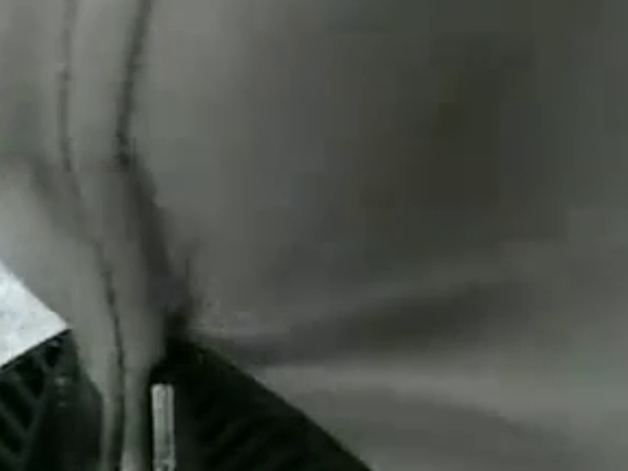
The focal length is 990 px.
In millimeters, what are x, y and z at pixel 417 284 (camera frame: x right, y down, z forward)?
(13, 6, 129)

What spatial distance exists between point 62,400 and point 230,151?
3.4cm

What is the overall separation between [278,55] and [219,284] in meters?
0.033

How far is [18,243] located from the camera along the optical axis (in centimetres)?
11.6

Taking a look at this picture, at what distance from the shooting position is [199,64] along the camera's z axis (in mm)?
107

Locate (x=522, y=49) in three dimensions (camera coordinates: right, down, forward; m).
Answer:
(0.022, -0.020, 0.110)

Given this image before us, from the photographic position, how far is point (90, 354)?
0.123 metres

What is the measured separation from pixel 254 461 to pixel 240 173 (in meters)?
0.033

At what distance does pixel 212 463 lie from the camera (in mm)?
103

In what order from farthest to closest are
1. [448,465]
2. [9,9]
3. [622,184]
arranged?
[448,465], [622,184], [9,9]

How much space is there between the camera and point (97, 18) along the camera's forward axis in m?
0.102

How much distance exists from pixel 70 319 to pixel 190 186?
0.023 metres

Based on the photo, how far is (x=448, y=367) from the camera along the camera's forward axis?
136mm

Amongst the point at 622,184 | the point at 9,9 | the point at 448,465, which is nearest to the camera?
the point at 9,9

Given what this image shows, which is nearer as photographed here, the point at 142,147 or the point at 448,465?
the point at 142,147

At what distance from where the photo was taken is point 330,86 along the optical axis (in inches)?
4.35

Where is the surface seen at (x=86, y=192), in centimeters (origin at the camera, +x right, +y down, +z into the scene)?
(-2.7, -0.5, 11.3)

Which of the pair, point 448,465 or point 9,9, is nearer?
point 9,9

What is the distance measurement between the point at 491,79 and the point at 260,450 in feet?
0.154

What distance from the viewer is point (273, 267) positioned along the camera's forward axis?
125mm

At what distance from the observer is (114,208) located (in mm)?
115

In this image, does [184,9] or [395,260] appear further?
[395,260]
